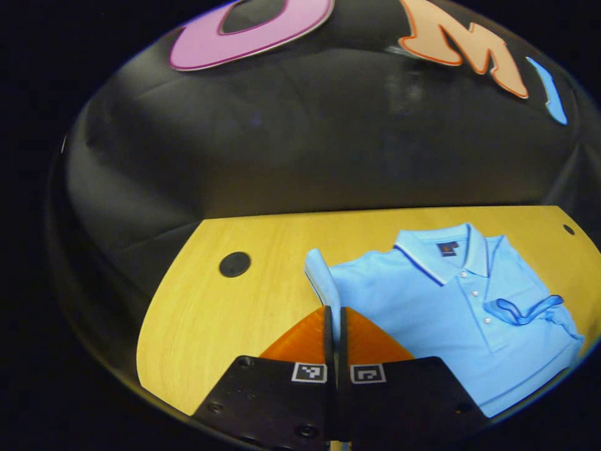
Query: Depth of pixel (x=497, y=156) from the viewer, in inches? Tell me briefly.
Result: Pixel (x=497, y=156) appears at a camera distance of 8.0 in.
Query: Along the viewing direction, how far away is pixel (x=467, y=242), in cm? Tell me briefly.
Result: The estimated depth of pixel (x=467, y=242) from the camera is 21.5 cm.
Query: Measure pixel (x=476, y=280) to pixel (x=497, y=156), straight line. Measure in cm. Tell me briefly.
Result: Pixel (x=476, y=280) and pixel (x=497, y=156) are 26.4 cm apart.
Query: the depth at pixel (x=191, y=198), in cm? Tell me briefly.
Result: Pixel (x=191, y=198) sits 35.2 cm from the camera.
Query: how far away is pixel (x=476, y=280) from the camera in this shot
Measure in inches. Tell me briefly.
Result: The camera sees pixel (x=476, y=280) at a depth of 6.4 in.
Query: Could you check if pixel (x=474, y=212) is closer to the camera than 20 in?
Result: Yes.
